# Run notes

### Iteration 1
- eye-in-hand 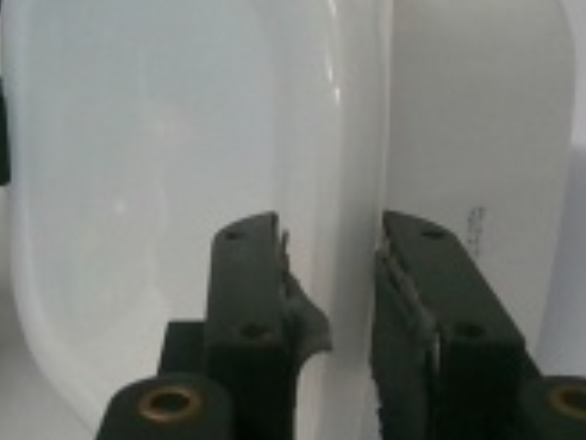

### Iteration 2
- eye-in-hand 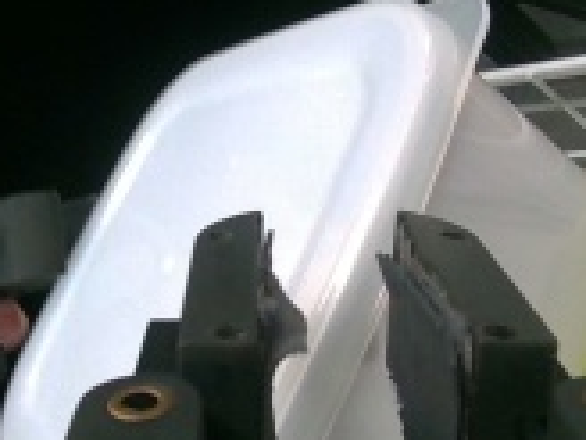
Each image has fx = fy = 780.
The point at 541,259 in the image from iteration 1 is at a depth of 164 mm.
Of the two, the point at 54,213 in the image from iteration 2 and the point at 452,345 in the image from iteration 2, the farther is the point at 54,213 in the image from iteration 2.
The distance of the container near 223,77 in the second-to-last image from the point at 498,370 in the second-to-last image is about 71 mm.
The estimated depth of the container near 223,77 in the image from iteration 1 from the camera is 126 mm.
